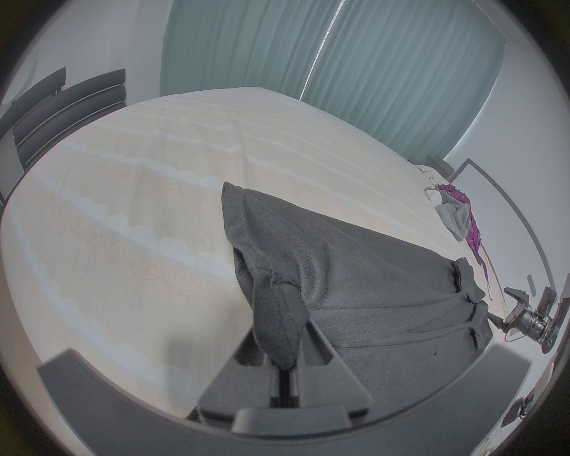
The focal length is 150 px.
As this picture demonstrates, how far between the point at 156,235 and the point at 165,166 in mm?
93

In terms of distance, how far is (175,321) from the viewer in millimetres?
70

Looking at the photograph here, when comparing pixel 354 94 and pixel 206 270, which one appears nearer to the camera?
pixel 206 270

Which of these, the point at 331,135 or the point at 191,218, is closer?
the point at 191,218

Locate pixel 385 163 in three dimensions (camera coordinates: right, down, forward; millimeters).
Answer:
(392, -252, 502)

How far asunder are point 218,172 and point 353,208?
0.180 meters

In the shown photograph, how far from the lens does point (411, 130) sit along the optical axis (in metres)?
1.104

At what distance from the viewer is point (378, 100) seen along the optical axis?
1005 millimetres

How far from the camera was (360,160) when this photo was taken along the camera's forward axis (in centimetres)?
37.2

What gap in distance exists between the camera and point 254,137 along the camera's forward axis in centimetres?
24.2

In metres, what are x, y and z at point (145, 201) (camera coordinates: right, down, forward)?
(-0.123, -0.024, 0.106)

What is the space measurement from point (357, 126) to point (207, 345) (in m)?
1.744

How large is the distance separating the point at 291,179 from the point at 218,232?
4.76 inches

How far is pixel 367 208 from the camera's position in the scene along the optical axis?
0.220m

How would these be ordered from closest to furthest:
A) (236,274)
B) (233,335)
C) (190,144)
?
(233,335)
(236,274)
(190,144)

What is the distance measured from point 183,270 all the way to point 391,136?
188.6 cm

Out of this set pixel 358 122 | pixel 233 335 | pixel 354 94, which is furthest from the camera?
pixel 358 122

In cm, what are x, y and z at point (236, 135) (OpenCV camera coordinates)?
(-7.9, -15.1, 22.2)

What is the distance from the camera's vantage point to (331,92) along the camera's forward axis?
1054mm

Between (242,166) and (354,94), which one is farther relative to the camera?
(354,94)

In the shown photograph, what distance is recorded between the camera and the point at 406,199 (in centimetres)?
33.6

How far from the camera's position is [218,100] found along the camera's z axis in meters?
0.366

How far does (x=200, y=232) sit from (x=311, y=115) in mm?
710
